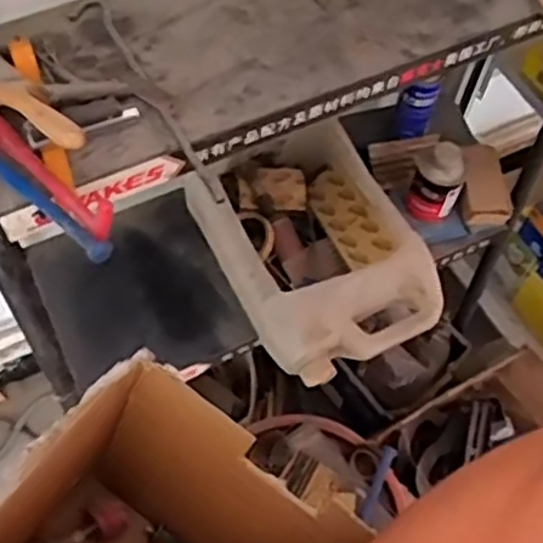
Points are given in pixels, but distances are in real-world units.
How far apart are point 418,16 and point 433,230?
353 millimetres

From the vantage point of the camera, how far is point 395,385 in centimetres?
124.8

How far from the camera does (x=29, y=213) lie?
2.054 ft

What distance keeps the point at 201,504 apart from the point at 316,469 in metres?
0.462

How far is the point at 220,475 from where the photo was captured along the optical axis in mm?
514

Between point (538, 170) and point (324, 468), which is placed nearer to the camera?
point (324, 468)

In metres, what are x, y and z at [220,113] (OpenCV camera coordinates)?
(-0.046, -0.143, 0.676)

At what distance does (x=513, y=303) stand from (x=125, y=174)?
98.1 cm

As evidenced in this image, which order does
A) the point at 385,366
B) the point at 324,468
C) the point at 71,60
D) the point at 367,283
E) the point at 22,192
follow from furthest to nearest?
the point at 385,366 > the point at 324,468 > the point at 367,283 > the point at 71,60 > the point at 22,192

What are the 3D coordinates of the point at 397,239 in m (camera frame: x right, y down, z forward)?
(0.157, -0.040, 0.941)

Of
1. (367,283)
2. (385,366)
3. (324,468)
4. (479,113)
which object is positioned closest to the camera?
(367,283)

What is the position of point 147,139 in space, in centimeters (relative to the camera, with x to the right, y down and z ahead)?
(-10.8, -11.6, 65.0)

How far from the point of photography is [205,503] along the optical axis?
1.793ft

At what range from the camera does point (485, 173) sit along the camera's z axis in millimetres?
1021

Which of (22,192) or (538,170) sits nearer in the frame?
(22,192)

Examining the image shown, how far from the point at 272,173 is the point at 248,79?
339mm

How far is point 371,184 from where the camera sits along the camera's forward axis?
965mm

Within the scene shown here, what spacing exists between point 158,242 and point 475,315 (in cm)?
66.4

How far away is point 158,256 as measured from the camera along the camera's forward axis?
100.4 centimetres

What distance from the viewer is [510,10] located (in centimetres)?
75.6

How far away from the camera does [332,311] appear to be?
2.798 feet

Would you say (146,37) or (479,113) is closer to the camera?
(146,37)

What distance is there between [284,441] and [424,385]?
35.3cm
